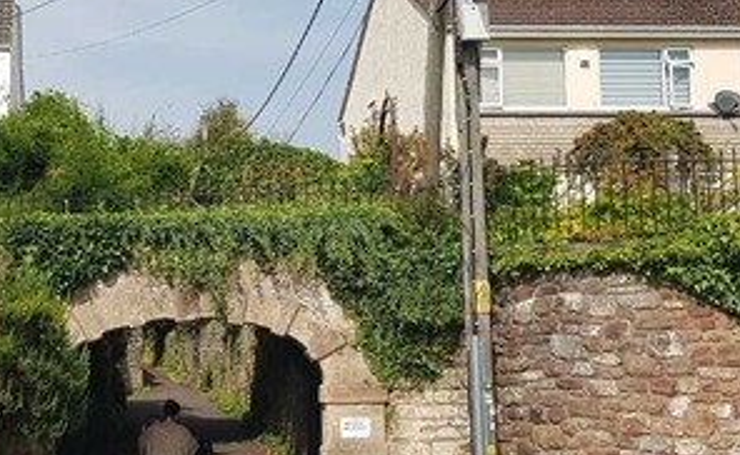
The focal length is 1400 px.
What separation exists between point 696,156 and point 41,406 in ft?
23.1

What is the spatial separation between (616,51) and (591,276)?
16825 millimetres

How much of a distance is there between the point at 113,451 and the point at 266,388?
15.2 ft

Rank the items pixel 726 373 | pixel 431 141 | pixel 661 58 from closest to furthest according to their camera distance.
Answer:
pixel 726 373 → pixel 431 141 → pixel 661 58

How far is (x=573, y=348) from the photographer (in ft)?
43.6

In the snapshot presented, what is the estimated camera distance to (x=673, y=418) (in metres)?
12.9

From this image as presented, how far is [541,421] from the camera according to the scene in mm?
13413

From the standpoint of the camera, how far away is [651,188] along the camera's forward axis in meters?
13.8

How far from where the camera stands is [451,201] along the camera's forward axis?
14307mm

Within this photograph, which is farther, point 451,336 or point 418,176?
point 418,176

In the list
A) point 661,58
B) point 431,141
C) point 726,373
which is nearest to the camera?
point 726,373

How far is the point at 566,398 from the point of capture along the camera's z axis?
13.3 meters

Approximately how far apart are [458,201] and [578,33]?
610 inches

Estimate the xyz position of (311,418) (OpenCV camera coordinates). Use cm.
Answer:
(-80, 259, 1891)

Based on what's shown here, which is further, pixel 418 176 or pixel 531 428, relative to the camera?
pixel 418 176

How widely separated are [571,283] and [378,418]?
7.89 ft

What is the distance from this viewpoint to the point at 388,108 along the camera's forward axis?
941 inches

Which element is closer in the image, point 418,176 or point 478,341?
point 478,341

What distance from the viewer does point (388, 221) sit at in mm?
14130

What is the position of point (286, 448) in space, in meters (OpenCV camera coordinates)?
(-1.41, 3.71, 23.37)

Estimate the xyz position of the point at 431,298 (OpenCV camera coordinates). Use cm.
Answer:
(61, 71, 1396)

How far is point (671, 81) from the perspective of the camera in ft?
96.6

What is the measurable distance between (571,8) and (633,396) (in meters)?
18.2
